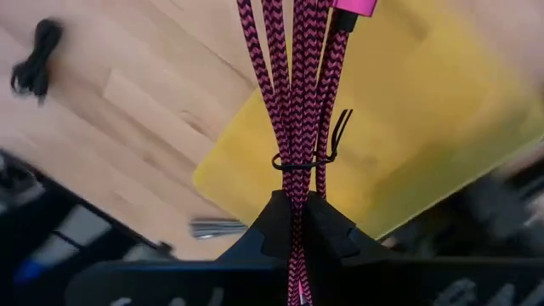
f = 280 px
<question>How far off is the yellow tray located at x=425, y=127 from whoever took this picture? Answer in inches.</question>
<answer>11.0 in</answer>
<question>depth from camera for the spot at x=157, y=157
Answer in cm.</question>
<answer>36.6 cm</answer>
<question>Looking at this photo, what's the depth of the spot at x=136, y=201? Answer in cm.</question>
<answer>41.5 cm</answer>
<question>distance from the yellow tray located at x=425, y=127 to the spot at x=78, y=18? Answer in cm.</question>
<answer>38.3 cm</answer>
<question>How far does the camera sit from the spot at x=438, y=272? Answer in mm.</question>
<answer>35 mm</answer>
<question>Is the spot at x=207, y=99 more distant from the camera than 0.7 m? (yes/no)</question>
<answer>no</answer>
